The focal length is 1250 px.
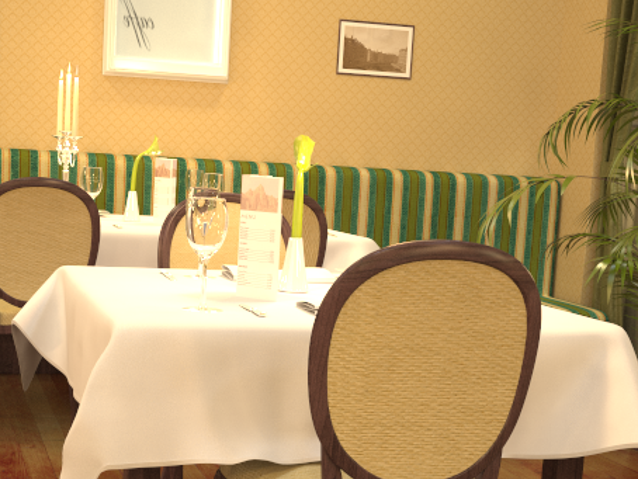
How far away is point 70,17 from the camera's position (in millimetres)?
6446

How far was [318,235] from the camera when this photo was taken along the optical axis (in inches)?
183

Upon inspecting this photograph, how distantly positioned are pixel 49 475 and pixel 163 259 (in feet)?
2.82

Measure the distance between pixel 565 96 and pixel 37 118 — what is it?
9.71ft

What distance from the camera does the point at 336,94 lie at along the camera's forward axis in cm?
691

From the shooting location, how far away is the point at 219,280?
3.15 m

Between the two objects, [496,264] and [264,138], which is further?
[264,138]

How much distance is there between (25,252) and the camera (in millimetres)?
4375

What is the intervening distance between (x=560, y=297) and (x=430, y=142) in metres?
1.15

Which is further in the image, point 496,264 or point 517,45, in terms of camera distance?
point 517,45

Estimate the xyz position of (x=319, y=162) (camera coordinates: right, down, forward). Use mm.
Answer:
(2, -422, 6909)

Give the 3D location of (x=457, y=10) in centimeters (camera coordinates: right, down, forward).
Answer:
(77, -127, 708)

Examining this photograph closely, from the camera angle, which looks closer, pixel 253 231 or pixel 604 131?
pixel 253 231

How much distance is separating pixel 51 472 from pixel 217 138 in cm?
302

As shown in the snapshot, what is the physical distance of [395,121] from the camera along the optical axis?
23.0ft

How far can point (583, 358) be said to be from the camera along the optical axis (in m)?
2.60

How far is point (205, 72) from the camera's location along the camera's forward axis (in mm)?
6615

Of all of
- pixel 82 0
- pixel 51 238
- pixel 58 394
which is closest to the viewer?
pixel 51 238

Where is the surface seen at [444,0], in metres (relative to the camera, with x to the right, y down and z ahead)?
(0.69, -1.32, 7.05)

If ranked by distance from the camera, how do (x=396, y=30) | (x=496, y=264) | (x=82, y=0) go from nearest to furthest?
(x=496, y=264)
(x=82, y=0)
(x=396, y=30)

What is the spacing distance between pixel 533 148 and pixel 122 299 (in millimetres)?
4980

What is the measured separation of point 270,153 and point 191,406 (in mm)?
4549

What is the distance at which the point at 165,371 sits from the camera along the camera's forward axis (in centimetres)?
233
